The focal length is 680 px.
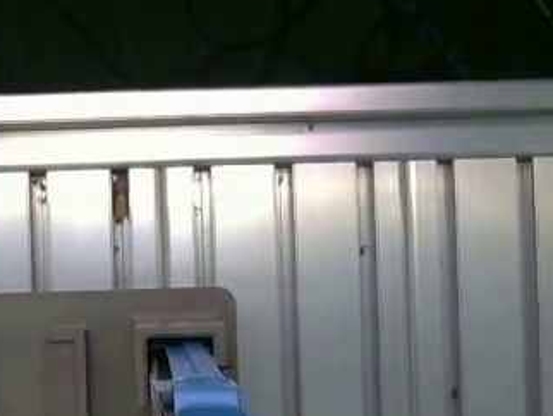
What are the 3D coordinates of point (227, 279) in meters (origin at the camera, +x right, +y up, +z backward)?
(-0.024, -0.035, -0.331)

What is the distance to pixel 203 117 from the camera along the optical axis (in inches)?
13.18

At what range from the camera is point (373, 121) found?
1.147 feet

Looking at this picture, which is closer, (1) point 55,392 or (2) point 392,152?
(1) point 55,392

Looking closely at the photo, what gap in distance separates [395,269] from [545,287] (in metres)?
0.075

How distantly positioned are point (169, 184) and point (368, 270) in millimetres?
107

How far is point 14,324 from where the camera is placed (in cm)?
30.3

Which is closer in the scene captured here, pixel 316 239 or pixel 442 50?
pixel 316 239

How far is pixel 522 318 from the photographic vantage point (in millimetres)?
355

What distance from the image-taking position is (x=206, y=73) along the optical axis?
3.842ft

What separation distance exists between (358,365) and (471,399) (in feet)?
0.192

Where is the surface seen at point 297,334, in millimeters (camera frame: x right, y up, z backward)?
(10, -62, -335)

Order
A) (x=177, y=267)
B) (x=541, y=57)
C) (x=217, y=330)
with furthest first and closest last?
(x=541, y=57) > (x=177, y=267) > (x=217, y=330)

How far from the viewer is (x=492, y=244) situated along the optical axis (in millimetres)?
355

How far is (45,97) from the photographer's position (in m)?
0.322

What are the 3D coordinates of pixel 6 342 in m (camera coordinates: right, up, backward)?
(-0.126, -0.063, -0.301)

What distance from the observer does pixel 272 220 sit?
0.338 m

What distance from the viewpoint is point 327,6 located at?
1.218 meters

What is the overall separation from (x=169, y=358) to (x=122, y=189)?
110mm

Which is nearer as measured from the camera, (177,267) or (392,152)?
(177,267)

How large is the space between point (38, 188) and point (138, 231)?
0.179ft

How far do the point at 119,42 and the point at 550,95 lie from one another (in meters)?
0.915

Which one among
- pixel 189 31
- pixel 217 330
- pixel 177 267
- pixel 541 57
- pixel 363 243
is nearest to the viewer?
pixel 217 330
